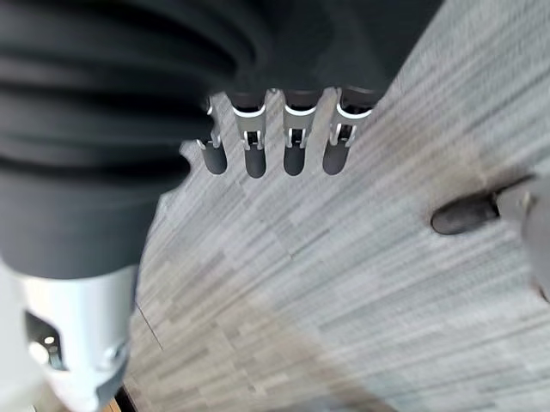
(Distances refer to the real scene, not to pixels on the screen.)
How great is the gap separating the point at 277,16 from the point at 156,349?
1294 millimetres

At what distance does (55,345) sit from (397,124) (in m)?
0.595

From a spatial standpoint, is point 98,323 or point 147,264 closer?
point 98,323

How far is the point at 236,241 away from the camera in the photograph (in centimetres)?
79.6

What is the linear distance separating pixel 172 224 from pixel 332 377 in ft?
2.190

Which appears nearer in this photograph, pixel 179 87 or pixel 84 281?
pixel 179 87

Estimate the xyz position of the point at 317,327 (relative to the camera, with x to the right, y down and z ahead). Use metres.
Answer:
(0.148, 0.289, 0.725)

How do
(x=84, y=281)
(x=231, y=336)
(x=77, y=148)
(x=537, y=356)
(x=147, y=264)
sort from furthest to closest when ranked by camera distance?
1. (x=147, y=264)
2. (x=231, y=336)
3. (x=537, y=356)
4. (x=84, y=281)
5. (x=77, y=148)

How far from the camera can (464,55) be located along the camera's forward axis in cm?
45.8

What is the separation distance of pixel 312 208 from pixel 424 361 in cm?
42.4

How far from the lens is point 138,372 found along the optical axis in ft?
4.100

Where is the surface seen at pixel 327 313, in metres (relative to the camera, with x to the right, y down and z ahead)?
(0.170, 0.244, 0.700)

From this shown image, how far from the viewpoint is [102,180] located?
7.5 centimetres

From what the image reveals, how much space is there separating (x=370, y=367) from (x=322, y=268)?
272 millimetres

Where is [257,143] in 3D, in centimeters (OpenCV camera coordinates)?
(-0.3, -4.8, 17.3)

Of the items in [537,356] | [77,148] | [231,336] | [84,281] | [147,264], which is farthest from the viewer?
[147,264]

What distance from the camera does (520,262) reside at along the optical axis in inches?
19.12

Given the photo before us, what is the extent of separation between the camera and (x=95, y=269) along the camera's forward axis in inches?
3.89

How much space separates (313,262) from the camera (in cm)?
68.8

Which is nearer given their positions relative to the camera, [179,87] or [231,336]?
[179,87]

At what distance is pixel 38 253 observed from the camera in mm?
88

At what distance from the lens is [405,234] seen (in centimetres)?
57.0

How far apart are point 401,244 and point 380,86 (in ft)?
1.776
